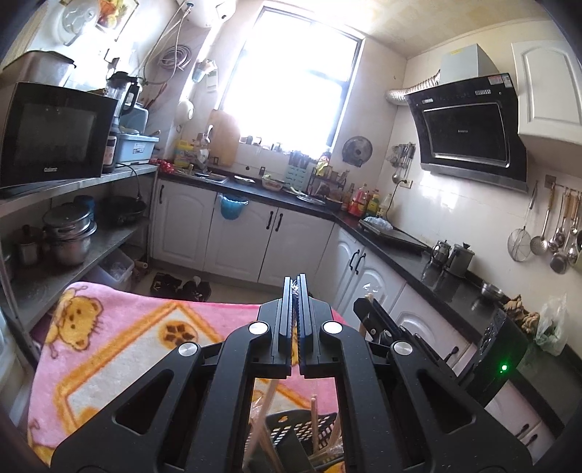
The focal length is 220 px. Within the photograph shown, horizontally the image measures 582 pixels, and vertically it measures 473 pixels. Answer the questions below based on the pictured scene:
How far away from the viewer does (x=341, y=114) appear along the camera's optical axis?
1.867 m

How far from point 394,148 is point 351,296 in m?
1.499

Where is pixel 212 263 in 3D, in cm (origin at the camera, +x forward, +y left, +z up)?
(150.8, 54.9, -22.2)

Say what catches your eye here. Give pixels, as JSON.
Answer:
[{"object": "black basket", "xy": [291, 433]}]

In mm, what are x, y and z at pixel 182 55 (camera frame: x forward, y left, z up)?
(1098, 783, 1276)

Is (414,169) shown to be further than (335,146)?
No

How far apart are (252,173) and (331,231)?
2.824 ft

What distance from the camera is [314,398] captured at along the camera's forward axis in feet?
0.649

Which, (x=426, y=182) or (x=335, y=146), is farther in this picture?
(x=335, y=146)

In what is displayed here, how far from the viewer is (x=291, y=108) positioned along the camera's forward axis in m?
1.861

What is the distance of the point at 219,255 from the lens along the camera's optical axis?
149.5 cm

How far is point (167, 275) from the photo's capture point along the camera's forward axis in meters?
1.420

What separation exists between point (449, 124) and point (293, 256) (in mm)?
1389

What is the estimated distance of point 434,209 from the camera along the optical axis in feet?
4.356

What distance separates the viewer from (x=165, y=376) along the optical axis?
5.1 cm

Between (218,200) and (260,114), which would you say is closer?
(218,200)

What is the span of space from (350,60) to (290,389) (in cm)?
262.4

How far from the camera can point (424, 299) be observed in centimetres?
67.5
